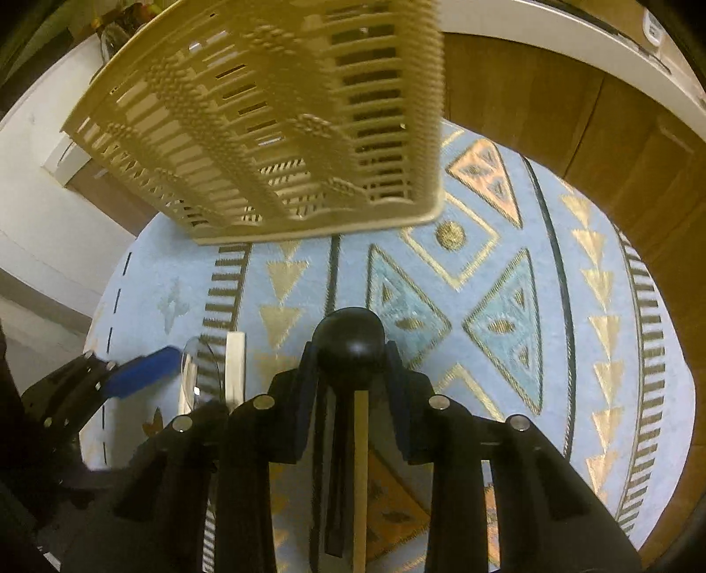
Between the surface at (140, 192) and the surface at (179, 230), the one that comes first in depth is the surface at (140, 192).
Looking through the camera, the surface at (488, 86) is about 0.21m away.
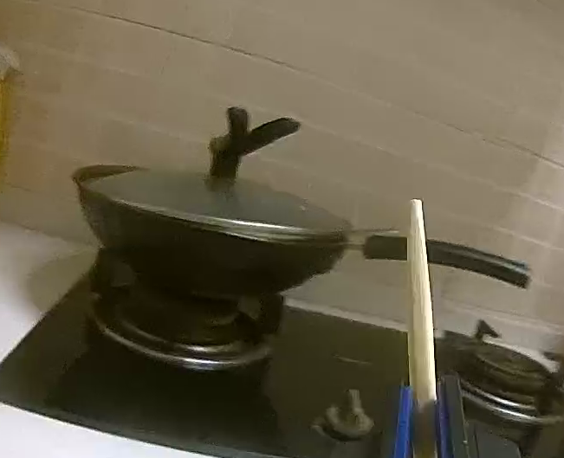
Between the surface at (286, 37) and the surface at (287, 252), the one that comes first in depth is the surface at (287, 252).
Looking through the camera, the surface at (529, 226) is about 0.91m away.
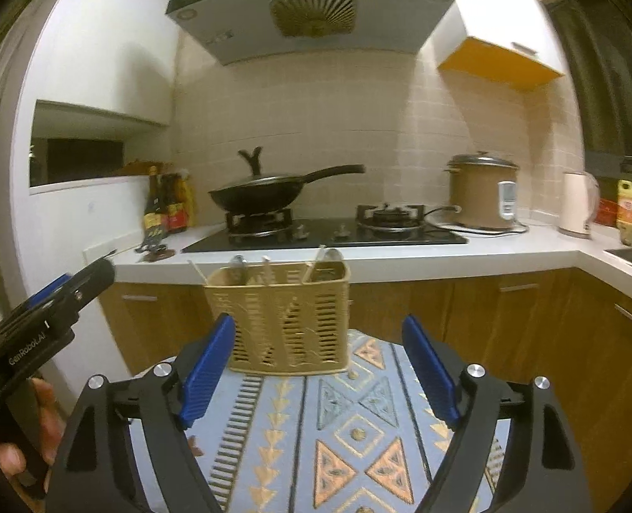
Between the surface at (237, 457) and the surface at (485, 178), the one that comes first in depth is the surface at (237, 457).
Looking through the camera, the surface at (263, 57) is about 0.88m away.
